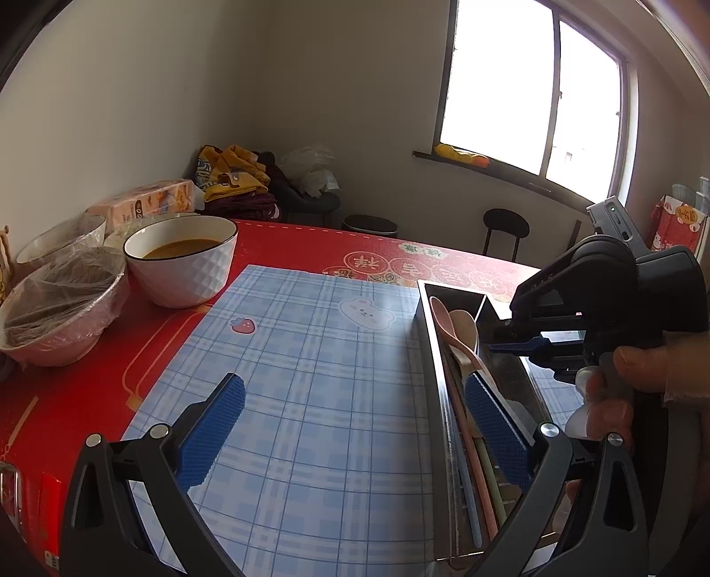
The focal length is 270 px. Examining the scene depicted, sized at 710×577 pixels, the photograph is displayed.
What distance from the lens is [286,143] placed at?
1070 millimetres

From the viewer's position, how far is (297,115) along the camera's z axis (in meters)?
1.008

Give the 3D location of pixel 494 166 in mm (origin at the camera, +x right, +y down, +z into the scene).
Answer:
(669, -607, 1062)

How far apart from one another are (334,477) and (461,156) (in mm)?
1271

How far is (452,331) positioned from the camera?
26.3 cm

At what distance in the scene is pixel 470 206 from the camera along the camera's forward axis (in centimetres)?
117.0

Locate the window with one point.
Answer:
(532, 93)

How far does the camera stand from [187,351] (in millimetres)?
219

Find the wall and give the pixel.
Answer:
[133, 111]

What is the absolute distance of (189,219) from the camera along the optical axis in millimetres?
325

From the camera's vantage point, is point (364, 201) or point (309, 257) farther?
point (364, 201)

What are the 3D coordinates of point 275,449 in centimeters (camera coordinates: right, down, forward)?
(-5.2, 10.4, 15.9)

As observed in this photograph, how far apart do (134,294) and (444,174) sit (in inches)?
48.20

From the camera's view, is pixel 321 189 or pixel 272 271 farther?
pixel 321 189

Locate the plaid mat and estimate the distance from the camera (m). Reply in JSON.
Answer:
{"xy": [310, 355], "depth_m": 0.245}

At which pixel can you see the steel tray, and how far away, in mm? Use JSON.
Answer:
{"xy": [436, 355], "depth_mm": 204}

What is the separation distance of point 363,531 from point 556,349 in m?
0.185

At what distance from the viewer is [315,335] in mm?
270

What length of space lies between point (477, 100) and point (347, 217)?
36.76 inches

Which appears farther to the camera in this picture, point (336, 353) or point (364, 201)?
point (364, 201)

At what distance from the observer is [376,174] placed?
3.718ft
